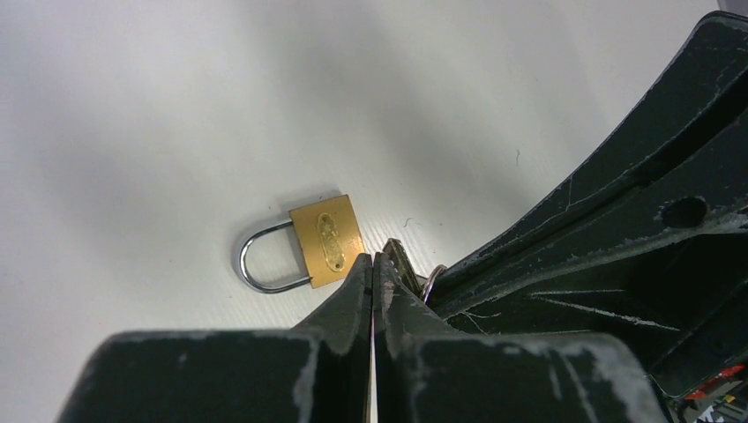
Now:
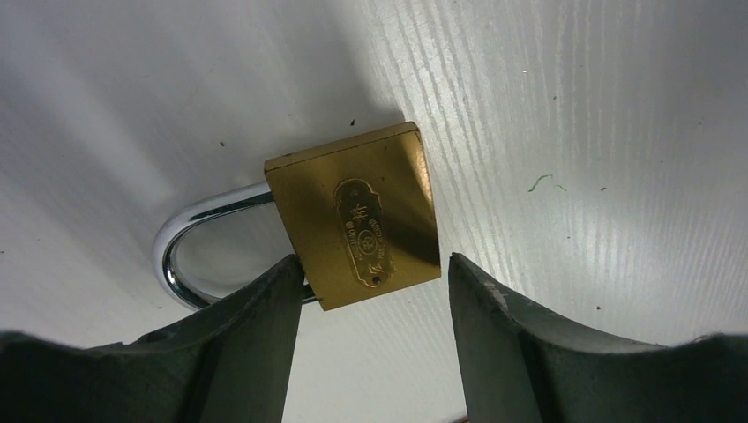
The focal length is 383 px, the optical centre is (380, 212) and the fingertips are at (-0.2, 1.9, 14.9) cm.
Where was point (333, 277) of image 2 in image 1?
[318, 265]
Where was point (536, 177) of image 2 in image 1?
[405, 219]
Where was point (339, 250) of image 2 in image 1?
[320, 250]
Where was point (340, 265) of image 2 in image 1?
[321, 258]
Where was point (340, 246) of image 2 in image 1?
[320, 246]
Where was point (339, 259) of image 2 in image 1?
[320, 255]
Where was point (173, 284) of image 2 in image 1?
[246, 278]
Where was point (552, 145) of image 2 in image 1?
[407, 204]
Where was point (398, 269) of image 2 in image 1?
[346, 259]
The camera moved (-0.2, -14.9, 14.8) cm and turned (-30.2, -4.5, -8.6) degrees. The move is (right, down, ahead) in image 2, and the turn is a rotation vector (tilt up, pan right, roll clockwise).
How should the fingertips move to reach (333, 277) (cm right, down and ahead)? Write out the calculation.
In image 1: (318, 265)
Lens distortion: small
With the camera's turn undone = (318, 265) rotated by (30.2, 4.5, 8.6) degrees = (354, 47)
Disparity in y = 47 − 277 = -230 px
Pixels from centre = 47 − 212 = -165 px
Depth = (focal length × move down − pixels from centre × move ahead) ÷ disparity = (383 × (-14.9) − (-165) × 14.8) ÷ (-230) = (-5706.7 − (-2442)) ÷ (-230) = -3264.7 ÷ (-230) = 14.2 cm
Right of the camera = (x − centre x) × depth ÷ focal length = (333 − 380) × 14.2 ÷ 383 = -1.7 cm
Down from the camera = (y − centre y) × depth ÷ focal length = (277 − 212) × 14.2 ÷ 383 = 2.4 cm
From the fingertips = (right, down, depth) − fingertips = (-1.7, 2.4, 14.2) − (-0.2, 1.9, 14.9) = (-1.5, 0.5, -0.7) cm
Would closing now pinch that exact spot? yes
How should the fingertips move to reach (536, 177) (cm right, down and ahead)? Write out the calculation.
In image 1: (405, 219)
Lens distortion: small
With the camera's turn undone = (405, 219) rotated by (30.2, 4.5, 8.6) degrees = (457, 5)
Disparity in y = 5 − 177 = -172 px
Pixels from centre = 5 − 212 = -207 px
Depth = (focal length × move down − pixels from centre × move ahead) ÷ disparity = (383 × (-14.9) − (-207) × 14.8) ÷ (-172) = (-5706.7 − (-3063.6)) ÷ (-172) = -2643.1 ÷ (-172) = 15.4 cm
Right of the camera = (x − centre x) × depth ÷ focal length = (536 − 380) × 15.4 ÷ 383 = 6.3 cm
Down from the camera = (y − centre y) × depth ÷ focal length = (177 − 212) × 15.4 ÷ 383 = -1.4 cm
From the fingertips = (right, down, depth) − fingertips = (6.3, -1.4, 15.4) − (-0.2, 1.9, 14.9) = (6.5, -3.3, 0.5) cm
Would closing now pinch that exact spot? no
